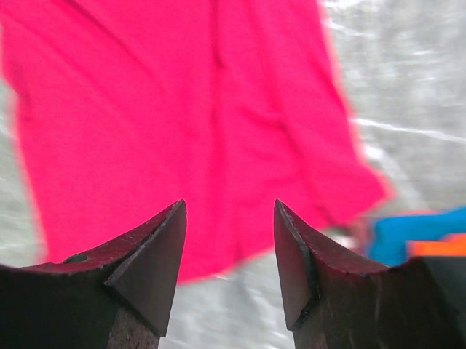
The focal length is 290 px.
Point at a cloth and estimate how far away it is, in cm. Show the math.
Location: (153, 103)
Edge pixels: (18, 141), (353, 141)
Size in pixels = 353 − 18 = 335 px
Physical size ≈ 29.4 cm
Distance = focal length × physical size ÷ size in pixels = 290 × 29.4 ÷ 335 = 25.5 cm
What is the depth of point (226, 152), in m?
0.26
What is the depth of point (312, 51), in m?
0.26
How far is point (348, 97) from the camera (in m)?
0.27
